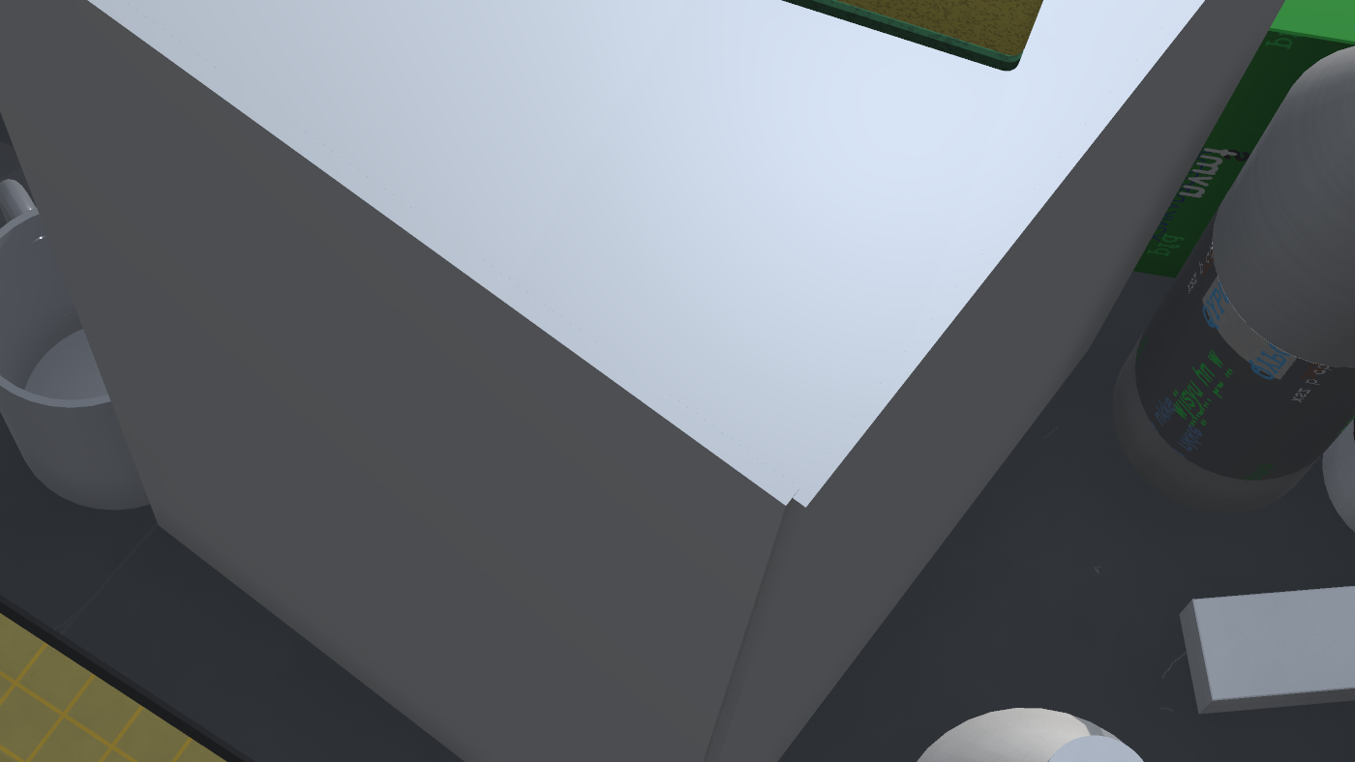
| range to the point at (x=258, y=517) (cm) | 84 |
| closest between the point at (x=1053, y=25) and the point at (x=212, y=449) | point at (x=1053, y=25) |
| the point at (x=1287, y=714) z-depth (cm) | 97 |
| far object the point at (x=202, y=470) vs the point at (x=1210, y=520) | point at (x=1210, y=520) |
